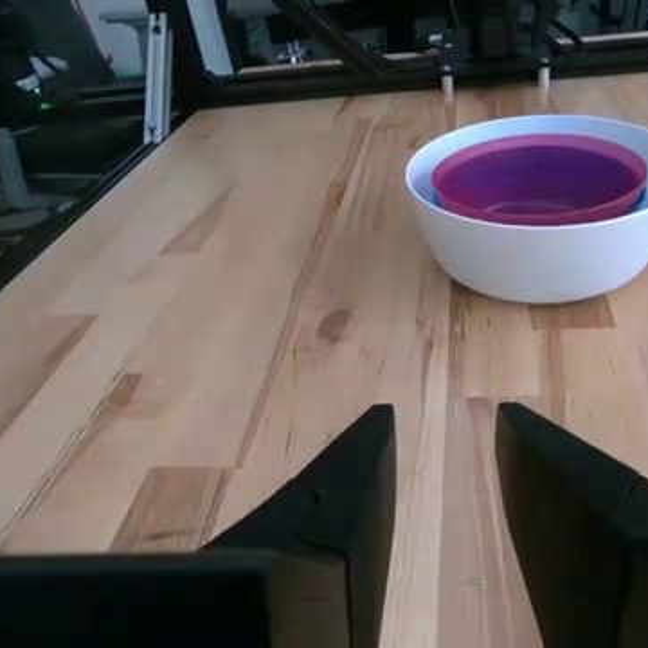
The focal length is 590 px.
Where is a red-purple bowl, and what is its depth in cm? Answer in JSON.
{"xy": [539, 180], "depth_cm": 38.3}
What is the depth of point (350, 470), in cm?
7.6
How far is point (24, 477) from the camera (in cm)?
26.8
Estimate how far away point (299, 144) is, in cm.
57.7
